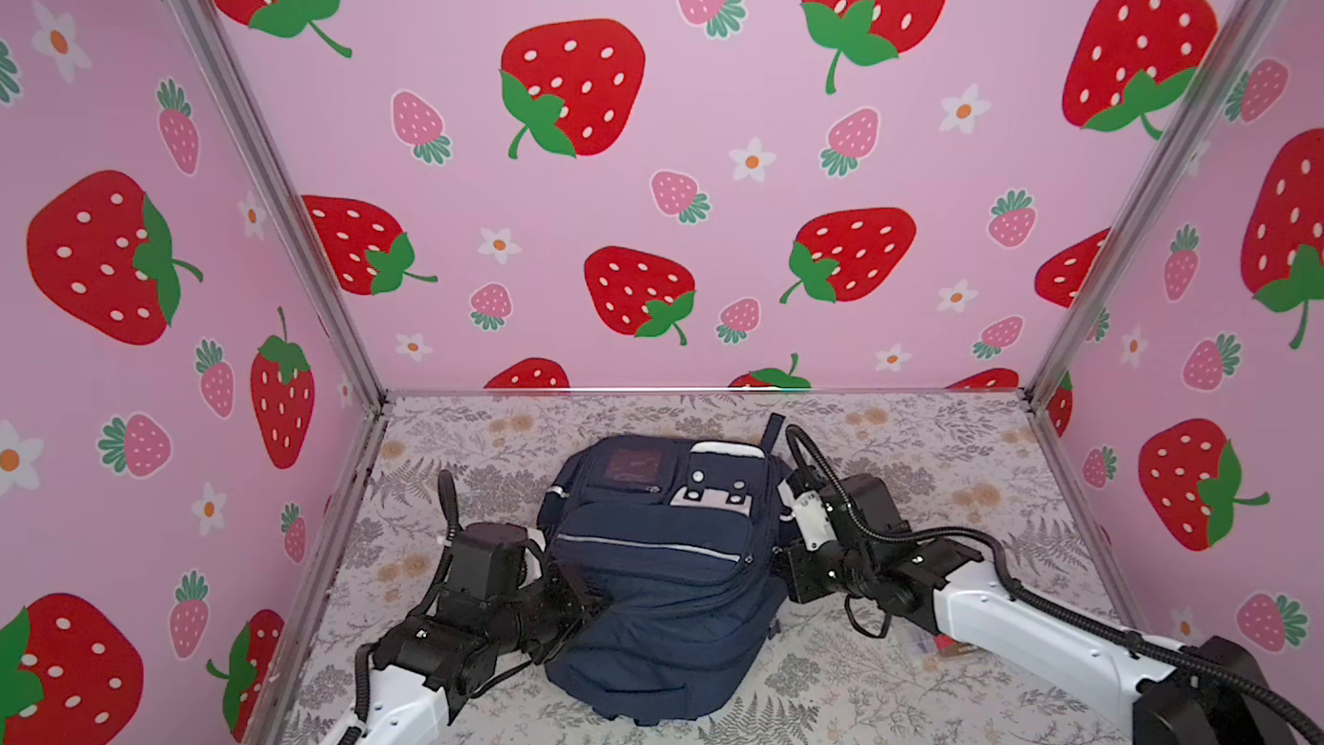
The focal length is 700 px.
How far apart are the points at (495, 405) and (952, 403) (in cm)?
81.0
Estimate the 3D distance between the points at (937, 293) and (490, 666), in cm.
90.9
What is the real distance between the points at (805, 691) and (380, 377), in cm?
89.8
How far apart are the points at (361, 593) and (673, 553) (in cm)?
47.7
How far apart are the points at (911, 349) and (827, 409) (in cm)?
17.8
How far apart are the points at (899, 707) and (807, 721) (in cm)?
12.0
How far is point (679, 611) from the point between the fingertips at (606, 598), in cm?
8.6
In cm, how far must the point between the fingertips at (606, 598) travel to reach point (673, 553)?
9.5
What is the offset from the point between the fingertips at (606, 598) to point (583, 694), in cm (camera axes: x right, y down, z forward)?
-2.9, 11.8, 1.8
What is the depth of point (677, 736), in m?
0.87
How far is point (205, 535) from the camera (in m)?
0.83
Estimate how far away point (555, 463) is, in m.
1.15
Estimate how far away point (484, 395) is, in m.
1.26
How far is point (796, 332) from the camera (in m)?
1.19
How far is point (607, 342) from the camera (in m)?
1.19
